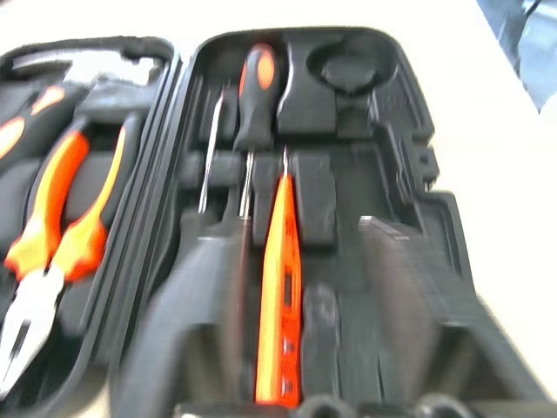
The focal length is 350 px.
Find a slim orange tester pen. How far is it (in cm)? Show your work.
Position in the image: (280, 296)
Endpoints: (262, 281), (301, 282)
Apparent size = sqrt((301 - 262)^2 + (282 - 281)^2) = 39 px
Physical size: about 1.7 cm
Depth = focal length * physical size / apparent size = 350 * 1.7 / 39 = 15.3 cm
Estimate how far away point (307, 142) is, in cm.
20.2
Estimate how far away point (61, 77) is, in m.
0.236
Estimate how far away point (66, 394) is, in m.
0.126
